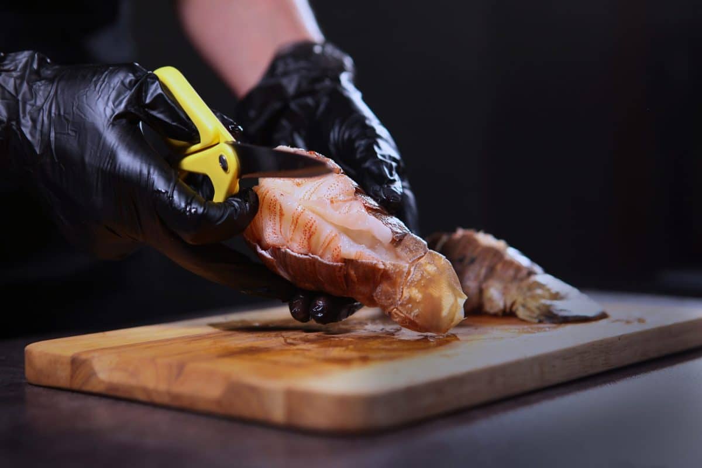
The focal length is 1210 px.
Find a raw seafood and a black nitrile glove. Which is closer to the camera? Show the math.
Raw seafood: pixel (353, 250), depth ≈ 77.1 cm
Black nitrile glove: pixel (329, 130), depth ≈ 92.2 cm
Comparison: 77.1 < 92.2
Closer: raw seafood
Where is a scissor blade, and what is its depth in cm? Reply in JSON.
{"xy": [276, 162], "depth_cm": 74.3}
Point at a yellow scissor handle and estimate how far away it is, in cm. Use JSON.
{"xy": [210, 138], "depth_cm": 75.9}
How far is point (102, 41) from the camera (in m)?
1.072
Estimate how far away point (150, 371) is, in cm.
68.6
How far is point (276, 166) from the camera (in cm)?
74.3
